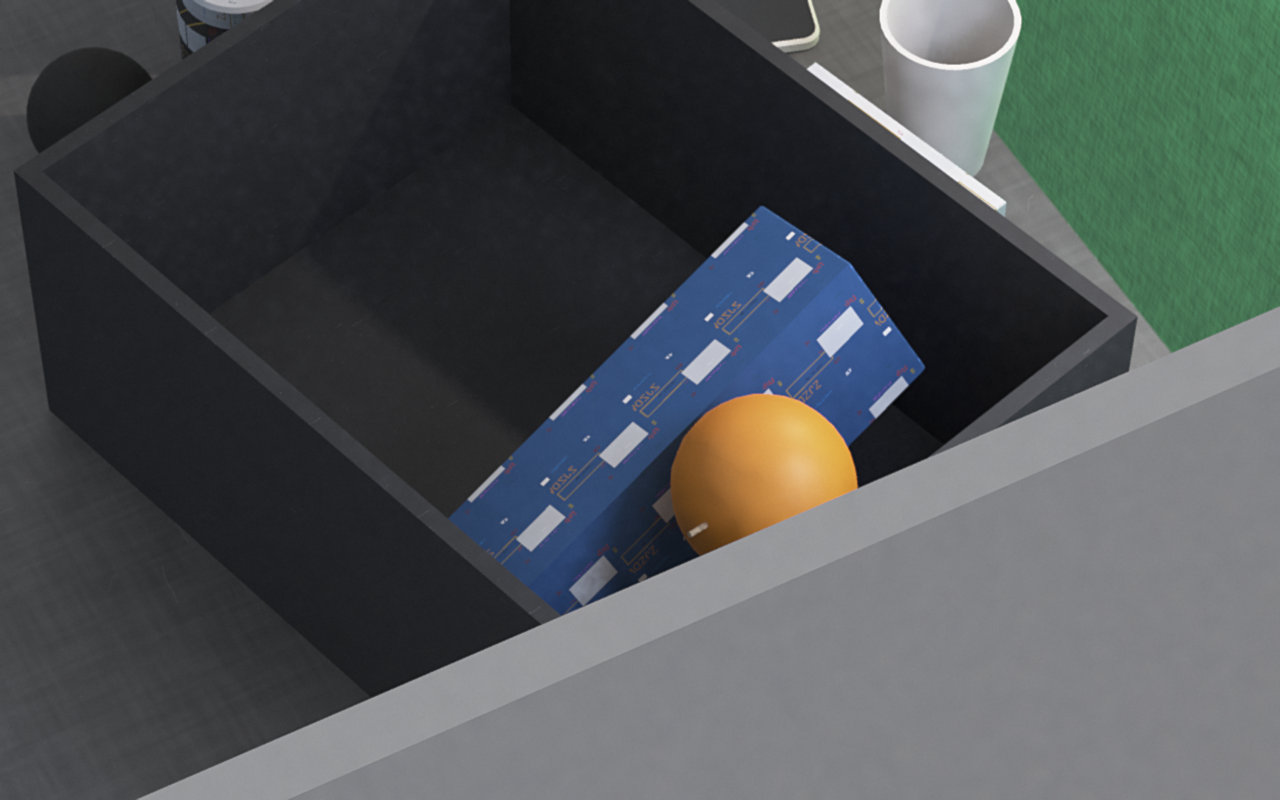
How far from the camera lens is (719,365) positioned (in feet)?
6.177

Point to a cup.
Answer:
(948,71)

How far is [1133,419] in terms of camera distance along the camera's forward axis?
1.316 meters

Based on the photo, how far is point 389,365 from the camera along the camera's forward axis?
81.94 inches

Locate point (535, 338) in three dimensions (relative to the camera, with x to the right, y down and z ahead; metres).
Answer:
(-0.050, -0.030, 2.093)

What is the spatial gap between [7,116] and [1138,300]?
858 millimetres

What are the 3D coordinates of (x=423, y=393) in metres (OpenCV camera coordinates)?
(-0.103, -0.003, 2.071)

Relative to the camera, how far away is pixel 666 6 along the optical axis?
2021 mm

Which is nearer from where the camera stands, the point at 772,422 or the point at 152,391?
the point at 772,422

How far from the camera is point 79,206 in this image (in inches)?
75.60

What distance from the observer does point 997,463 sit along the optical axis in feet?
4.282

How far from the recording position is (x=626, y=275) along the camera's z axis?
83.41 inches

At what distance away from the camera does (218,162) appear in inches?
79.90

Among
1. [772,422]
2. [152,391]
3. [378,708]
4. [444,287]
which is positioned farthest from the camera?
[444,287]

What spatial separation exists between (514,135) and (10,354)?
278 mm

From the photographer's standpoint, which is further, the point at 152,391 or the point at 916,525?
the point at 152,391

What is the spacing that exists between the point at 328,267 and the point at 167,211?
120mm

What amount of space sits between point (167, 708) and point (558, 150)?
0.378m
